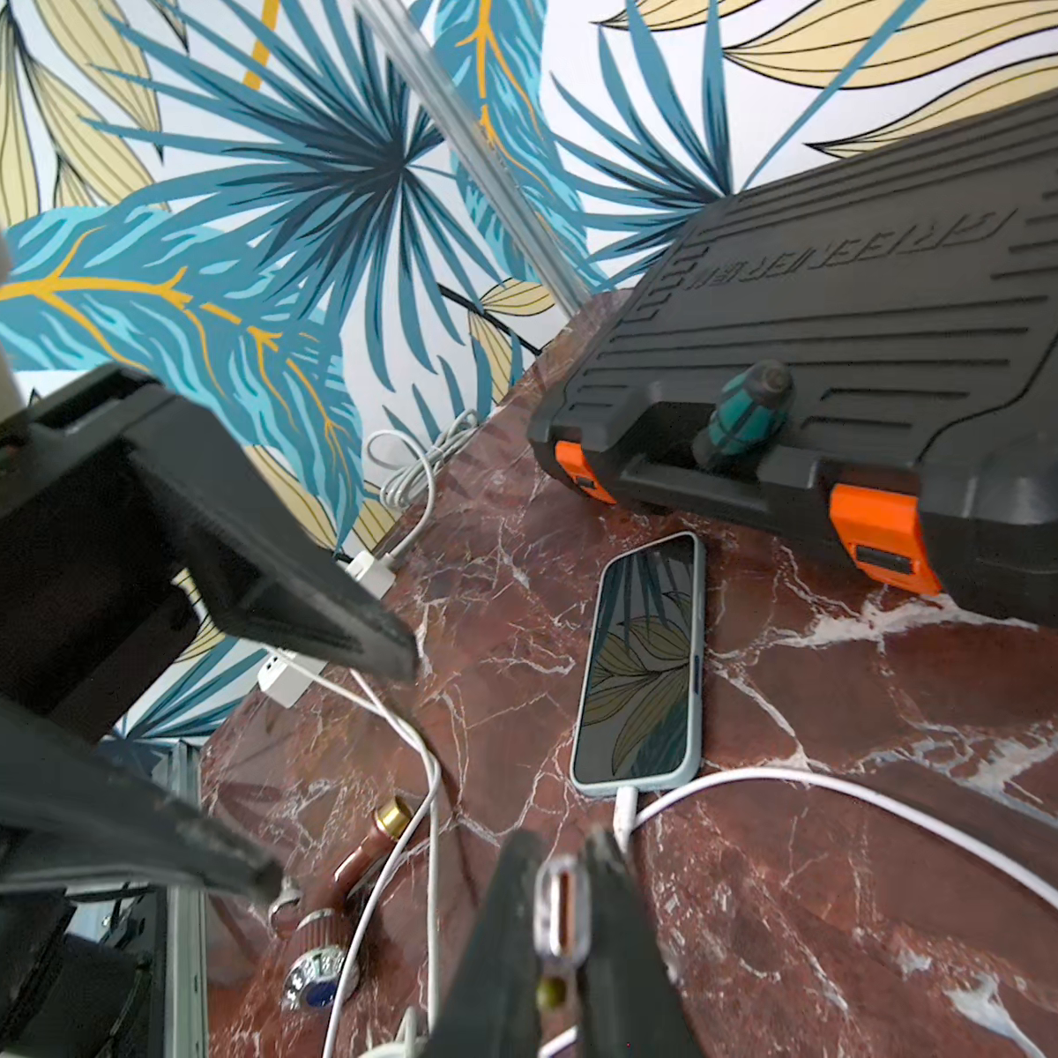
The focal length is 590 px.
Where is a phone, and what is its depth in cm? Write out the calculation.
Position in the image: (638, 659)
Opposite edges: (635, 786), (641, 547)
Span in pixels = √((641 - 635)² + (786 - 547)²) = 239 px
Actual span ≈ 14.7 cm
Depth = focal length · actual span / span in pixels = 590 · 14.7 / 239 = 36.3 cm
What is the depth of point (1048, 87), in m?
0.35
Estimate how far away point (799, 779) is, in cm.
25.4
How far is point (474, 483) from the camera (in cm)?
65.5
